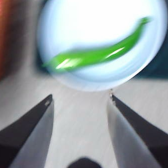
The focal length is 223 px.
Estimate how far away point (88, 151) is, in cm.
34.6
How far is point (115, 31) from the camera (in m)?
0.362
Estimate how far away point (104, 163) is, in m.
0.334
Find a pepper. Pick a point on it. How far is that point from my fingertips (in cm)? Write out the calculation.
Where the fingertips would meet: at (80, 100), depth ≈ 13.4 cm
Pepper: at (97, 52), depth ≈ 33.5 cm
Forward = object depth − fingertip depth = 33.5 − 13.4 = 20.1 cm
Right of the fingertips ≈ 2.4 cm
Down from the fingertips ≈ -3.3 cm
Distance = √(forward² + right² + down²) = √(20.1² + 2.4² + (-3.3)²) = 20.5 cm
